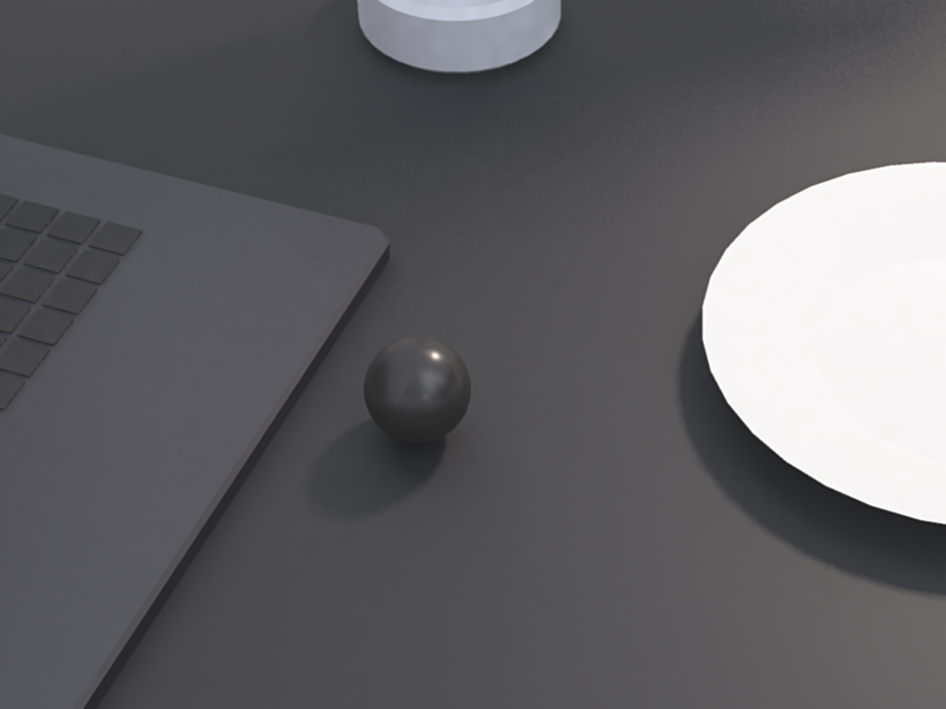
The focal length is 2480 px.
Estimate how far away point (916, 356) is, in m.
0.95
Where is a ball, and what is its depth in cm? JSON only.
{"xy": [417, 389], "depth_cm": 89.8}
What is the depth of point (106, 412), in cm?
92.3
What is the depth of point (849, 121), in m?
1.06
